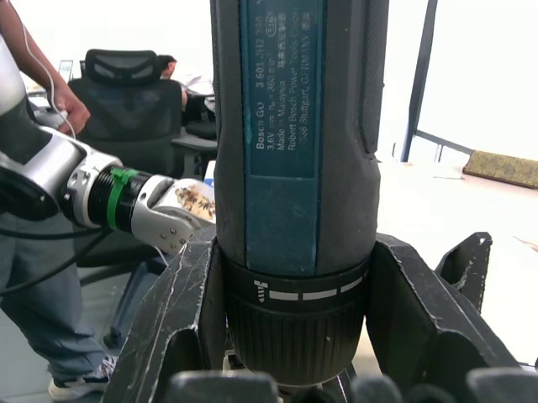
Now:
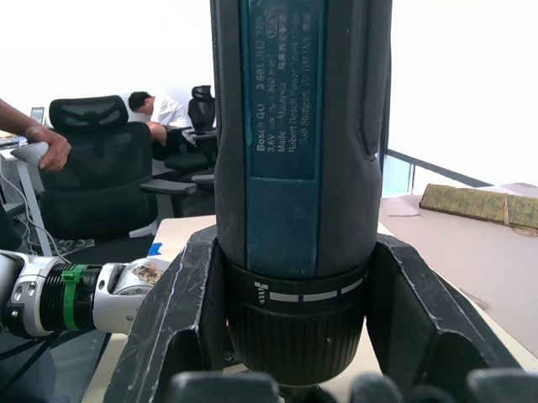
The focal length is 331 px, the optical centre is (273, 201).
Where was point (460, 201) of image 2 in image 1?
[506, 168]
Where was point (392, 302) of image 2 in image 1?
on the gripper
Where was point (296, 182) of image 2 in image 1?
moved
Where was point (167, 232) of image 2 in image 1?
hidden
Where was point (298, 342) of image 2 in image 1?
on the gripper
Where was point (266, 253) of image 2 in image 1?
on the gripper
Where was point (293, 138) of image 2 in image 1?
moved
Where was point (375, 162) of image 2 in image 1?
on the gripper
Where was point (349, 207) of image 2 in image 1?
on the gripper
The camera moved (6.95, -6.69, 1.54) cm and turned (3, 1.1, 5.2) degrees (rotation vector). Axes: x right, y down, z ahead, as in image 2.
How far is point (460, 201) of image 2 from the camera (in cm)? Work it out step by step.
Same point in image 1: (506, 168)
Lens distortion: small
Without the rotation = (506, 168) rotated by (-3, -1.1, -5.2) degrees = (492, 165)
Parallax in y = 165 - 201 = -36 px
Pixels from centre = 165 - 201 = -36 px
Depth = (focal length * move down - pixels from centre * move ahead) / parallax = (331 * (-6.69) - (-36) * 1.54) / (-36) = (-2214.39 - (-55.44)) / (-36) = -2158.95 / (-36) = 60.0 cm
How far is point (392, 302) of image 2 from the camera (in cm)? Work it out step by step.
Same point in image 1: it moves with the camera, so can't triangulate
Depth ≈ 7.0 cm
